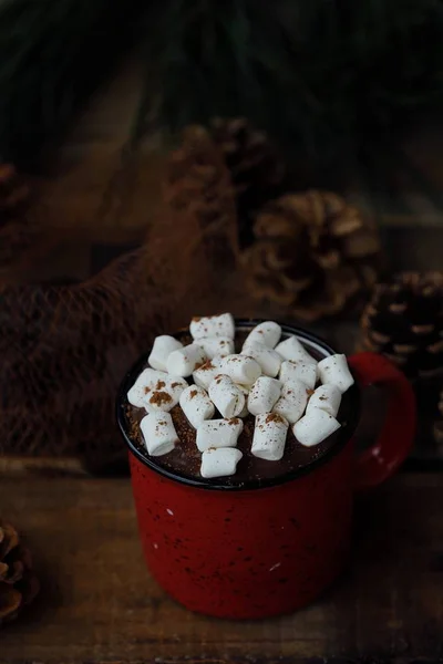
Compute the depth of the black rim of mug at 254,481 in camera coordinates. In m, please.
0.479 meters.
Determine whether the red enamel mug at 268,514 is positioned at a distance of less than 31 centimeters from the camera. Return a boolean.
False
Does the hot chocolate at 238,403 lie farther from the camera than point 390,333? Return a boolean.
False
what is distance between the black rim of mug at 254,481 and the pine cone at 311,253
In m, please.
0.195 meters.
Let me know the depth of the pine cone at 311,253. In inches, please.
25.6 inches.
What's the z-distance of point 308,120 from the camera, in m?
0.715 meters.
